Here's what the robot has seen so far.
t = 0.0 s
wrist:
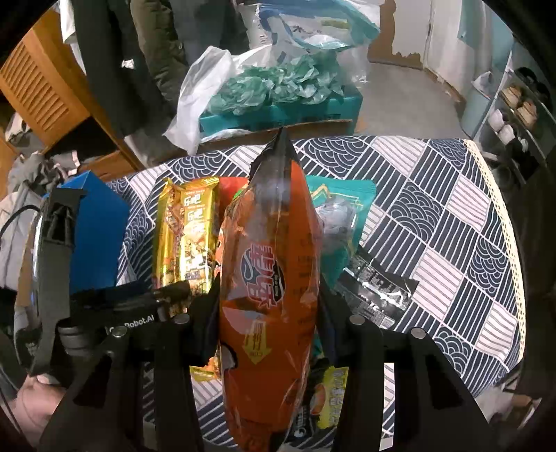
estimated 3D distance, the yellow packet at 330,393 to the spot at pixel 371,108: 43.6 inches.
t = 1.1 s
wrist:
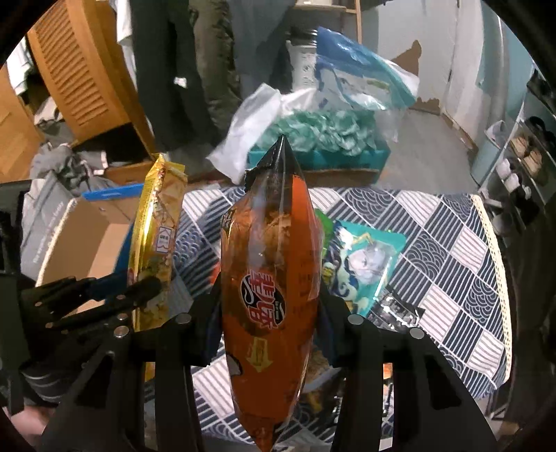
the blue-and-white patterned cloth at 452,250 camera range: 11.1 inches.
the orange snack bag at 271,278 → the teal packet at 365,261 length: 7.3 inches.
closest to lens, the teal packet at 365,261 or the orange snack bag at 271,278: The orange snack bag.
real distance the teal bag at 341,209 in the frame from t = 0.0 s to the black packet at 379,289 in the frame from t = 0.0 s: 3.9 inches.
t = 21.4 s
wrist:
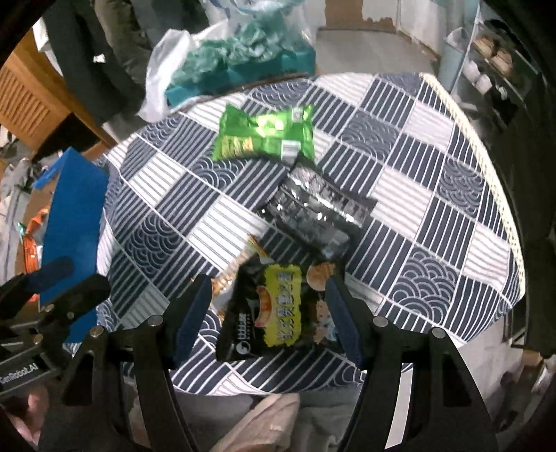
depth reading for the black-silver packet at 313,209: 8.3 inches.
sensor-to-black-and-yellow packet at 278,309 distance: 6.0 inches.
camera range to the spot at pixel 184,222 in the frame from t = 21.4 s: 10.2 inches.
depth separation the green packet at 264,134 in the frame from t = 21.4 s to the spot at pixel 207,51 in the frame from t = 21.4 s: 2.3 inches.
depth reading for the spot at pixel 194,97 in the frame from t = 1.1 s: 18.7 inches.
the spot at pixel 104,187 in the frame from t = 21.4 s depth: 12.2 inches.
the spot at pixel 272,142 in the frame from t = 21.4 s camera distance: 8.9 inches.
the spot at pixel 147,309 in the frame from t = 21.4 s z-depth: 8.7 inches.
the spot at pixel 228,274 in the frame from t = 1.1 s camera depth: 3.6 inches.
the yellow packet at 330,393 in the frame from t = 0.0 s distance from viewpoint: 5.2 inches.
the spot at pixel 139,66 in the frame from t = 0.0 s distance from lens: 13.6 inches.
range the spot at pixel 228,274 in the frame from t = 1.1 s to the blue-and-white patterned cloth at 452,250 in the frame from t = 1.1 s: 15.7 inches.
